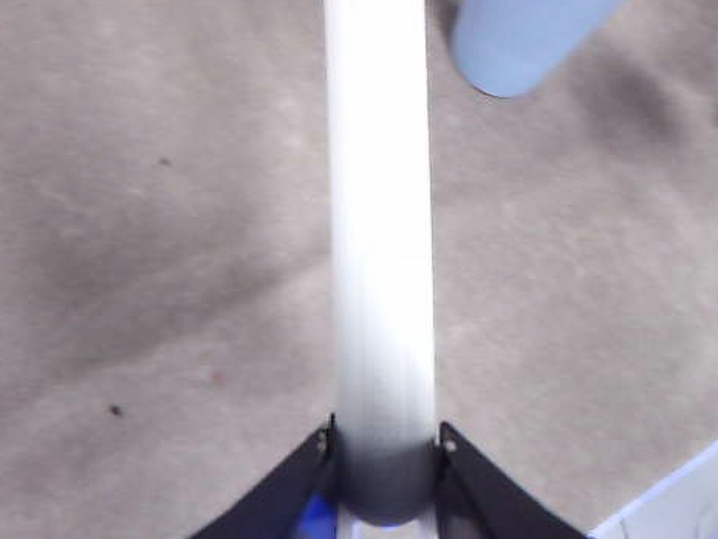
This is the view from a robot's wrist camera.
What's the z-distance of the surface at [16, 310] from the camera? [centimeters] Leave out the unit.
30.2

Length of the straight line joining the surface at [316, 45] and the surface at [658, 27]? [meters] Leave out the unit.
0.223

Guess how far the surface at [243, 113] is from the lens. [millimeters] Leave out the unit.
362

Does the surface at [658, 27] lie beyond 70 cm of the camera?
no

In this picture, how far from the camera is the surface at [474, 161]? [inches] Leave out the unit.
15.0

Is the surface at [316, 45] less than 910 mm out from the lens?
yes

